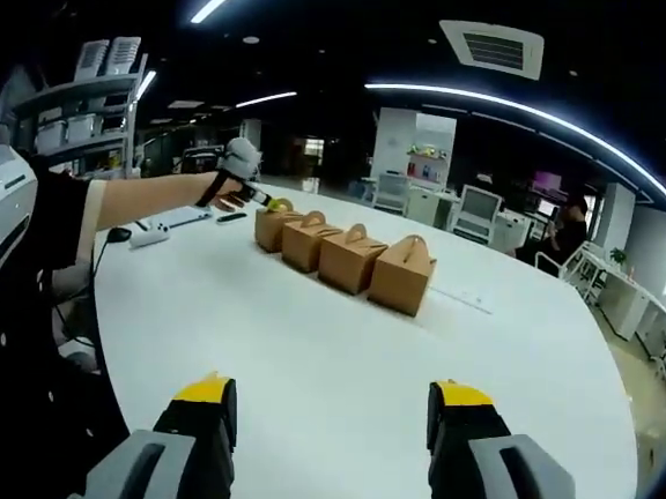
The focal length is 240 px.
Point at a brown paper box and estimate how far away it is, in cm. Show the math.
Pixel: (304, 236)
Endpoints: (289, 263), (322, 215)
Span in pixels = √((322 − 289)² + (263 − 215)²) = 58 px
True span ≈ 12.8 cm
Depth = focal length × true span ÷ span in pixels = 240 × 12.8 ÷ 58 = 53.0 cm
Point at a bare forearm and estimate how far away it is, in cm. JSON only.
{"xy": [130, 199], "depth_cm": 30.4}
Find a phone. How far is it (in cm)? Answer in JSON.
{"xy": [227, 218], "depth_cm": 75.6}
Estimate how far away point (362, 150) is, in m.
4.95
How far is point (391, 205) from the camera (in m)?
3.35
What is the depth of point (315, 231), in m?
0.49
